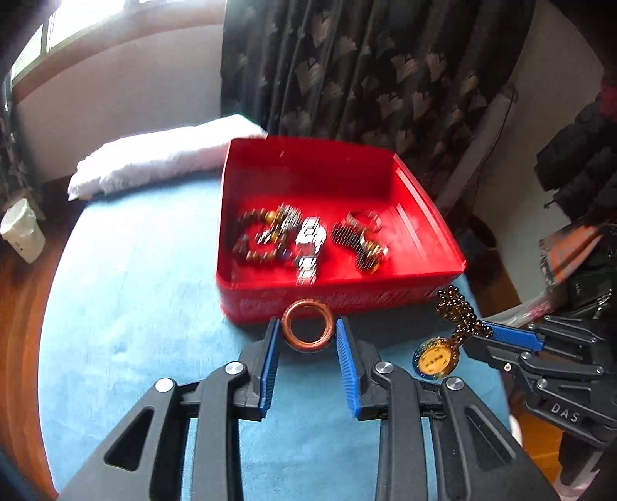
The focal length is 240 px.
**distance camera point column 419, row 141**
93.5 centimetres

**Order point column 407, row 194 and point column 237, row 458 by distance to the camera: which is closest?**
point column 237, row 458

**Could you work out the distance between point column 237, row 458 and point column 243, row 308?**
13.9 centimetres

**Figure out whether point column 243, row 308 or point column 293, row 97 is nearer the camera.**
point column 243, row 308

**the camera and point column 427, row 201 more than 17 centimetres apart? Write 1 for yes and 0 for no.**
1

